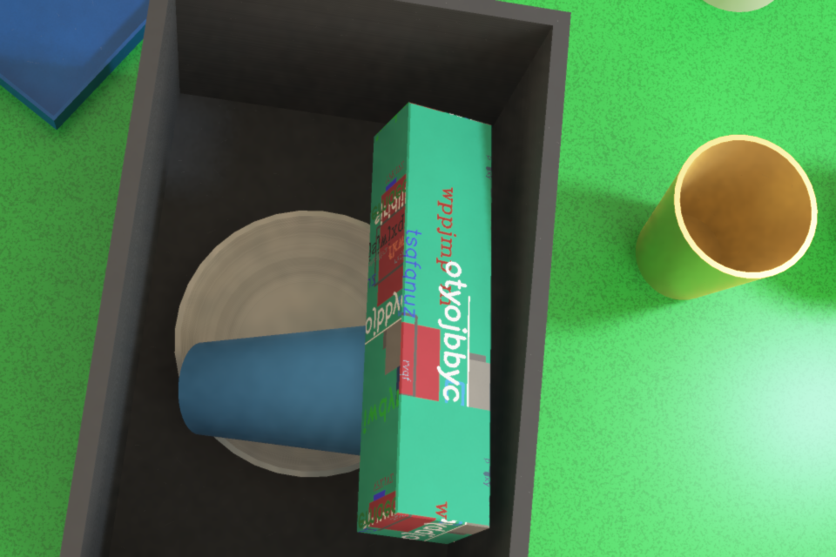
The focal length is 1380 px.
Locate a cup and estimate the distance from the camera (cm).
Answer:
(278, 389), 67.7 cm

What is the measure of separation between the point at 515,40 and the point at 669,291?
0.660ft

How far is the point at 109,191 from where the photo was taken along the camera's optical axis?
2.600 ft

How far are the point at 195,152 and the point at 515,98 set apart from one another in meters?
0.191

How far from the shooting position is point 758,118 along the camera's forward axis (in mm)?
865

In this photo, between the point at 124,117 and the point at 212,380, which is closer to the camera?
the point at 212,380

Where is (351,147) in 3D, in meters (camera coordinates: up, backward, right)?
(0.078, -0.817, -0.039)

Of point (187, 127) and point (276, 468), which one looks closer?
point (276, 468)

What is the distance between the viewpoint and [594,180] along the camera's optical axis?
83.9 centimetres

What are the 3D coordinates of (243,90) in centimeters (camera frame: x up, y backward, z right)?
(10.8, -79.4, -10.0)

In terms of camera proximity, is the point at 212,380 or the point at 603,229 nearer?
the point at 212,380

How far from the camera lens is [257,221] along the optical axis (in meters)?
0.763

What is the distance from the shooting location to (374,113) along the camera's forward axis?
0.810 m

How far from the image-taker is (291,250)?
78.2 centimetres

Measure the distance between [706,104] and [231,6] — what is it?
325mm

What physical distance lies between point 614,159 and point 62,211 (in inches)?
12.96

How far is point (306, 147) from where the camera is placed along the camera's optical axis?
813 millimetres

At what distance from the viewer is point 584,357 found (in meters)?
0.812
